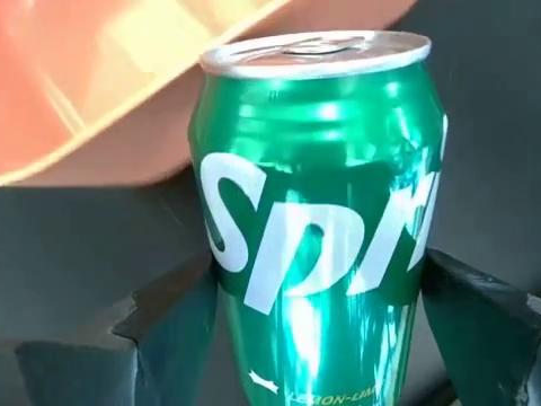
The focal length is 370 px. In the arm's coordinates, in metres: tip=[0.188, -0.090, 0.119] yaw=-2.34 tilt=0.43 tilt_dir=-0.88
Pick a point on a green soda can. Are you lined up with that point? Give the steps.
Green soda can: at (318, 123)
Where the gripper would land: (316, 267)
Gap right in the image: about -0.007 m
Gap up in the image: about 0.031 m
Image right, in the arm's axes = (cos(yaw), sin(yaw)) = (cos(-2.34), sin(-2.34)) = (-0.696, -0.718)
Image up, in the arm's axes = (-sin(yaw), cos(yaw)) = (0.718, -0.696)
Move = gap right * image right + gap up * image up = -0.007 * (-0.696, -0.718) + 0.031 * (0.718, -0.696) = (0.027, -0.017) m
Goal = tip + move = (0.188, -0.090) + (0.027, -0.017) = (0.215, -0.107) m
Length of the move = sqrt(0.027^2 + (-0.017)^2) = 0.032 m
Lined up (within 0.02 m)? 0.032 >= 0.02, so no
